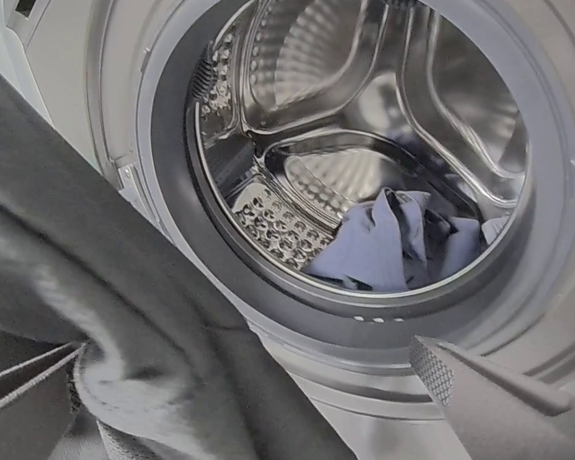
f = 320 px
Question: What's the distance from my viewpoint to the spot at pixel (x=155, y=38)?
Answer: ~19.2 cm

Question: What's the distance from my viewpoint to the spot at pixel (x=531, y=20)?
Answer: ~10.7 cm

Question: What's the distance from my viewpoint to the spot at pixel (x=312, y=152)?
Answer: ~54.1 cm

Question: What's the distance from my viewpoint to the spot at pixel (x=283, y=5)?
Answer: ~40.9 cm

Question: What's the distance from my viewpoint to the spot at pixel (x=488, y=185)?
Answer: ~42.8 cm

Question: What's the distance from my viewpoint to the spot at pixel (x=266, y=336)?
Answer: ~33.7 cm

